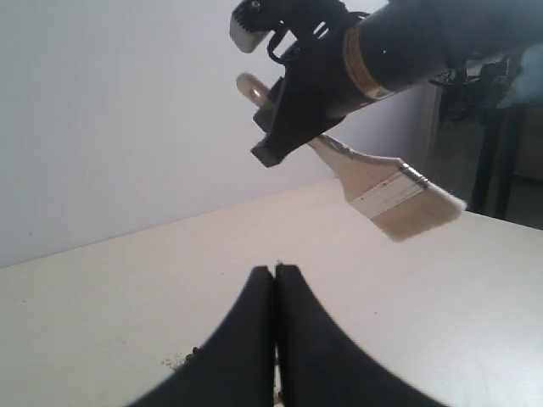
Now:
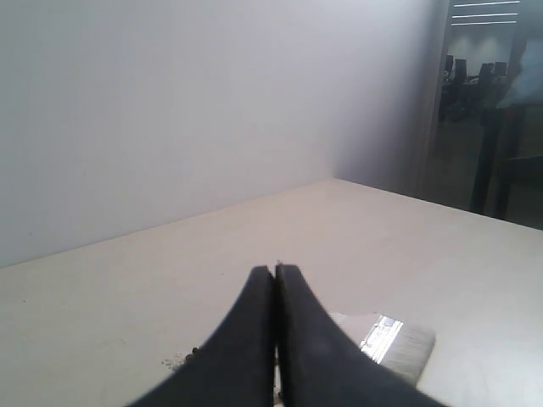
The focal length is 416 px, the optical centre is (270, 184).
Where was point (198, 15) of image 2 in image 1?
[198, 17]
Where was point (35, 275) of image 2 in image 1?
[36, 277]
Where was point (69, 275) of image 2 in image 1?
[71, 276]
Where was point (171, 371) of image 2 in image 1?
[172, 371]
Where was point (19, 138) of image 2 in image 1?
[20, 140]
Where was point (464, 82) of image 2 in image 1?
[465, 82]
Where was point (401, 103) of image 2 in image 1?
[402, 103]
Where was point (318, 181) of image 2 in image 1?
[319, 182]
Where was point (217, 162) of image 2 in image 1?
[218, 163]
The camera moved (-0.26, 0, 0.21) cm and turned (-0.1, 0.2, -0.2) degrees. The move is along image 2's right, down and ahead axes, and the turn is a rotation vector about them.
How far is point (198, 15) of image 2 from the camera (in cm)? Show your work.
Match in image 1: (198, 17)
Lens distortion: small
Corrected for the turn = (198, 17) rotated by (0.1, -0.2, 0.2) degrees = (197, 16)
Disparity in x = 197 - 198 = -1 px, too small to triangulate
Estimated depth ~ 72.8 cm
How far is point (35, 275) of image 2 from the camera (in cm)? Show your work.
Match in image 1: (36, 277)
Lens distortion: small
Corrected for the turn = (36, 277) rotated by (0.1, -0.2, 0.2) degrees = (34, 276)
Disparity in x = 34 - 35 = -1 px, too small to triangulate
Estimated depth ~ 61.2 cm
